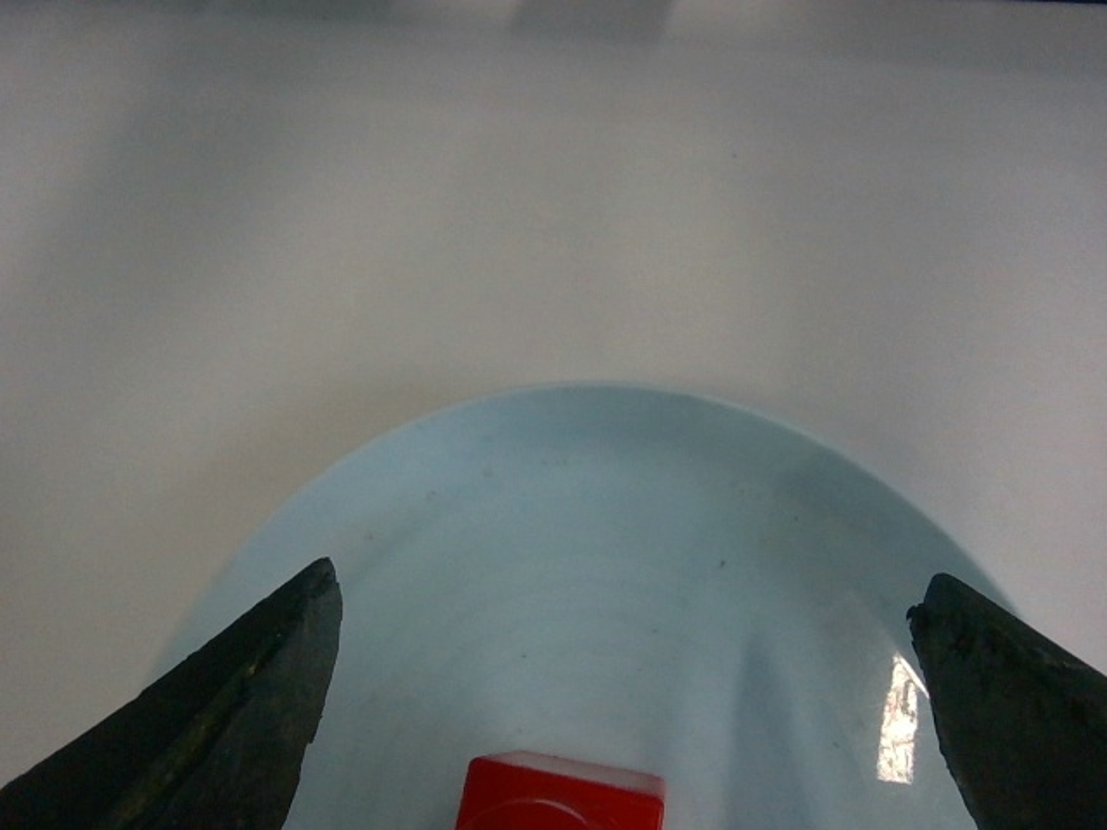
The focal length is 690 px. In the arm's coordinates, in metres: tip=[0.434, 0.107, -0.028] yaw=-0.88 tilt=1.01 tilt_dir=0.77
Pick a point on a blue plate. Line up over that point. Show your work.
Blue plate: pixel (604, 517)
Going straight down, the gripper lands at: (637, 650)
Offset right in the image ≈ -0.006 m
Offset up in the image ≈ 0.029 m
Image right, in the arm's axes = (cos(yaw), sin(yaw)) = (cos(-0.88), sin(-0.88)) = (0.637, -0.771)
Image up, in the arm's axes = (-sin(yaw), cos(yaw)) = (0.771, 0.637)
Move = offset right × image right + offset up × image up = -0.006 × (0.637, -0.771) + 0.029 × (0.771, 0.637) = (0.019, 0.023) m
New position = tip + move = (0.434, 0.107) + (0.019, 0.023) = (0.453, 0.130) m
Length of the move = √(0.019² + 0.023²) = 0.030 m
Already lined up (within 0.02 m)? 0.030 ≥ 0.02, so no
